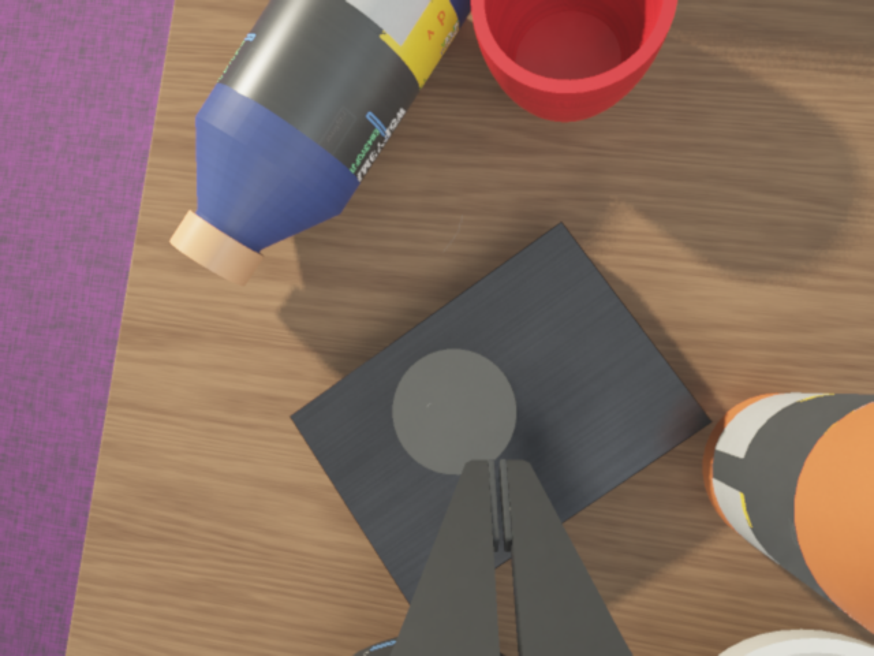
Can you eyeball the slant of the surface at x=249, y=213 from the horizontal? About 47°.
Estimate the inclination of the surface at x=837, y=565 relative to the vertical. About 24°.
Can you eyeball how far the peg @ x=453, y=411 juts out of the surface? About 0.008 m.
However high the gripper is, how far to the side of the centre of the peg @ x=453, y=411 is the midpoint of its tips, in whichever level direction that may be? About 0.022 m.
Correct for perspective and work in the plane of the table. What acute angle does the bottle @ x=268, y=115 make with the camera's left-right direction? About 57°.
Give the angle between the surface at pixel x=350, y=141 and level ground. About 63°.
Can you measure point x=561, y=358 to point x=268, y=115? About 0.125 m.
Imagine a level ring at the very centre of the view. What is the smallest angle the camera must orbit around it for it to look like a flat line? About 80°.
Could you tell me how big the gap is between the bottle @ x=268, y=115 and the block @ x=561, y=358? About 0.048 m.
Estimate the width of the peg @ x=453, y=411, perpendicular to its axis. About 0.042 m.
